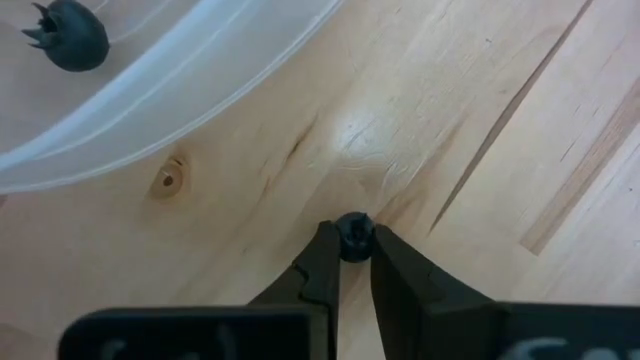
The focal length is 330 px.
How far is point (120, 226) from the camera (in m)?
0.111
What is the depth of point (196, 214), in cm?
11.3
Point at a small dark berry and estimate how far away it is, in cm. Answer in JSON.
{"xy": [352, 237], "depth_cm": 9.9}
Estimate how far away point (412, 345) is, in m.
0.065
